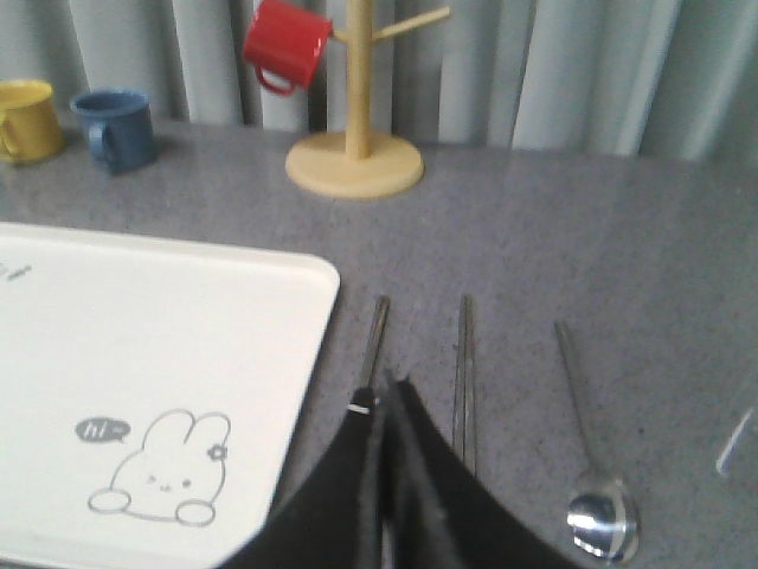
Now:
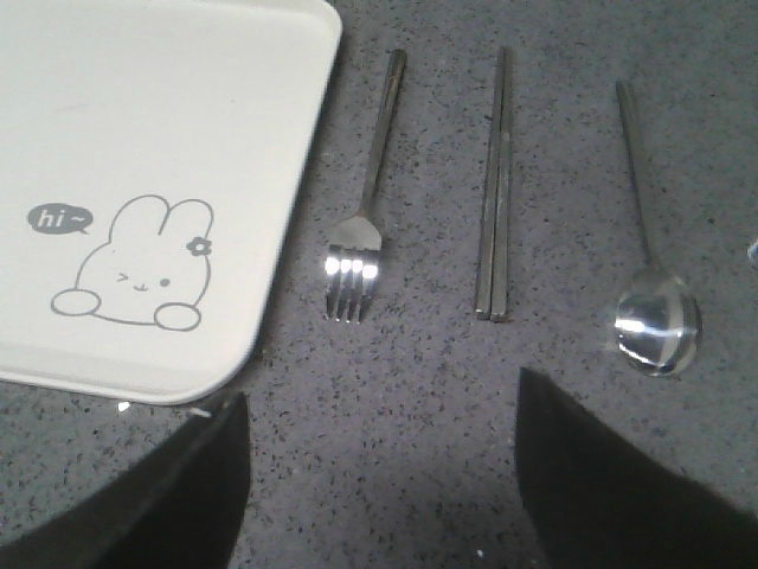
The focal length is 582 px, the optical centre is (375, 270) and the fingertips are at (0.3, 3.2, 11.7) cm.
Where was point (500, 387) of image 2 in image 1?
out of view
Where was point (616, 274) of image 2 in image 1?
[566, 476]
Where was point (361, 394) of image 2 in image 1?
out of view
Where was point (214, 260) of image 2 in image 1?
[229, 464]
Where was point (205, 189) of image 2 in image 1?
[225, 404]
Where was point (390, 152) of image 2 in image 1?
[377, 374]
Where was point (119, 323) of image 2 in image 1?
[145, 518]
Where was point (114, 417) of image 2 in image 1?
out of view
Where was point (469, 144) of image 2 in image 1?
[441, 367]
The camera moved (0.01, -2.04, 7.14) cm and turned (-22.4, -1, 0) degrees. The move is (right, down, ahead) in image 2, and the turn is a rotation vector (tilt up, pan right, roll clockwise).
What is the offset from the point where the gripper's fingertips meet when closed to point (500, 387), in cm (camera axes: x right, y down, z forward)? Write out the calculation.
Same point in image 1: out of view, so can't triangulate
Depth ≈ 24.8 cm
Right of the camera = (x − centre x) × depth / focal length = (500 − 375) × 24.8 / 582 = 5.3 cm
Down from the camera = (y − centre y) × depth / focal length = (387 − 270) × 24.8 / 582 = 5.0 cm
From the fingertips = (right, down, depth) − fingertips = (5.3, 5.0, 24.8) − (0.3, 3.2, 11.7) = (5.0, 1.8, 13.1) cm
Between the fingers? no
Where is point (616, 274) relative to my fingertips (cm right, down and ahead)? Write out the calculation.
Same point in image 1: (566, 476)
Lens distortion: small
Without the rotation = (566, 476) rotated by (22.4, 1, 0) degrees = (566, 241)
Disparity in x = 566 − 616 = -50 px
Pixels from centre = 566 − 375 = 191 px
Depth = (focal length × move right − pixels from centre × move ahead) / disparity = (582 × 0.01 − 191 × 7.14) / (-50) = (5.82 − 1363.74) / (-50) = -1357.92 / (-50) = 27.2 cm
Right of the camera = (x − centre x) × depth / focal length = (616 − 375) × 27.2 / 582 = 11.3 cm
Down from the camera = (y − centre y) × depth / focal length = (274 − 270) × 27.2 / 582 = 0.2 cm
From the fingertips = (right, down, depth) − fingertips = (11.3, 0.2, 27.2) − (0.3, 3.2, 11.7) = (11.0, -3.0, 15.5) cm
Between the fingers? no
